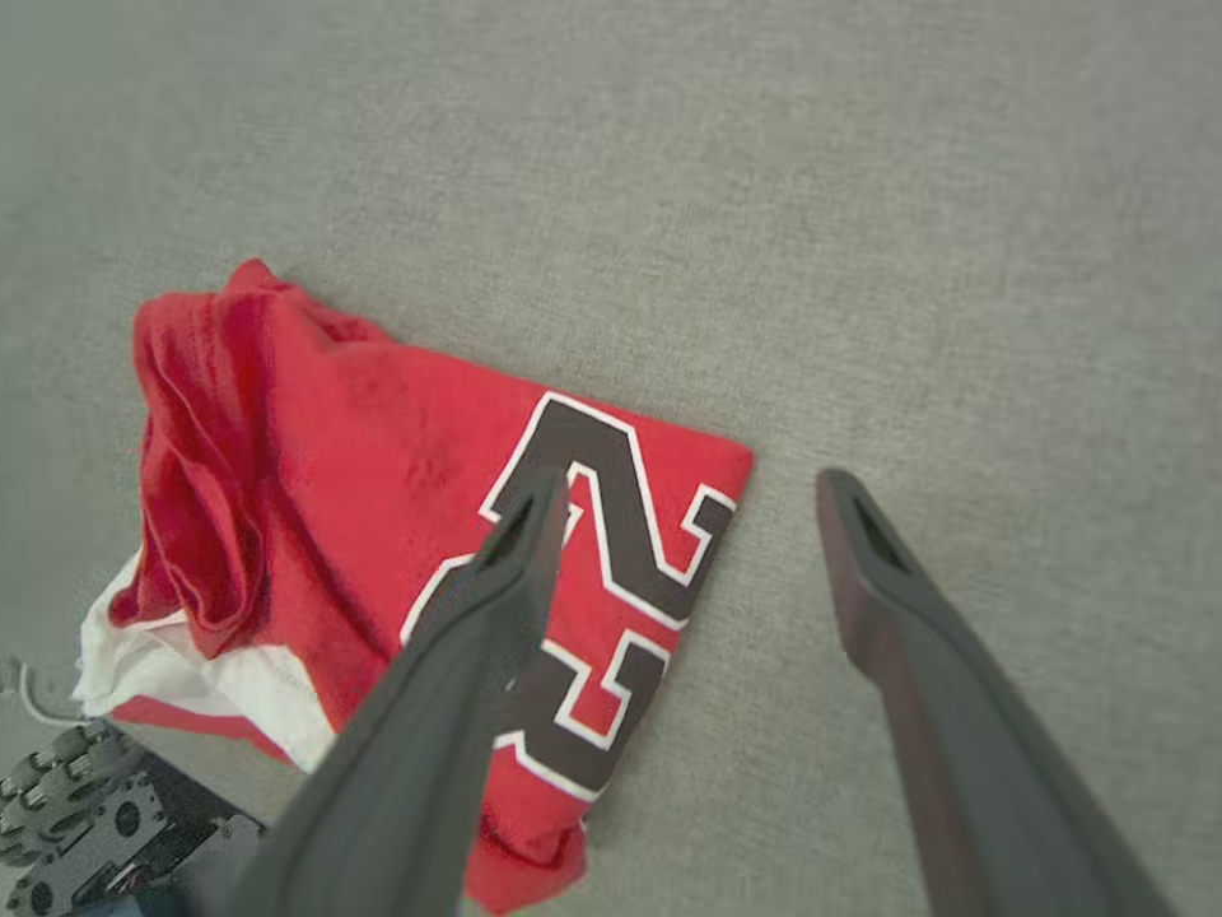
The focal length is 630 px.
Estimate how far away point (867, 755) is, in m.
0.181
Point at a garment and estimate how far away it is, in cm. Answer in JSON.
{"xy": [341, 450], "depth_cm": 19.9}
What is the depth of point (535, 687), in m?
0.168
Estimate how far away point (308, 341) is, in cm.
20.7
